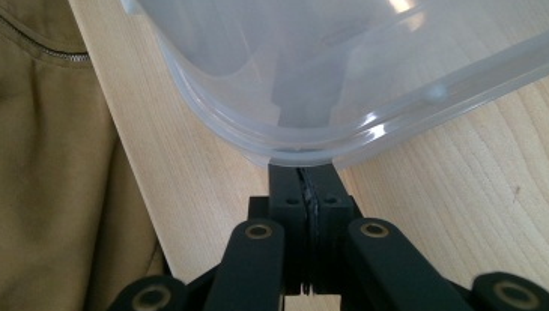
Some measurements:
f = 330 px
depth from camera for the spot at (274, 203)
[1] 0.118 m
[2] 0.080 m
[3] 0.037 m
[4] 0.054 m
2
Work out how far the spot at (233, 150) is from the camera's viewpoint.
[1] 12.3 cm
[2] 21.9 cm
2
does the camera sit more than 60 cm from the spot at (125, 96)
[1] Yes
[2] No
2
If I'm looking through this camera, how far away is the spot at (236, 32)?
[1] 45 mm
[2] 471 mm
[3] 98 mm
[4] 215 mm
4
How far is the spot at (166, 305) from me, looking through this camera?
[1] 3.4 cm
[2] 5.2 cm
2
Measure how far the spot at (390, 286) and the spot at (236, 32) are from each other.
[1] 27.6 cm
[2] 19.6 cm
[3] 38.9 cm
2
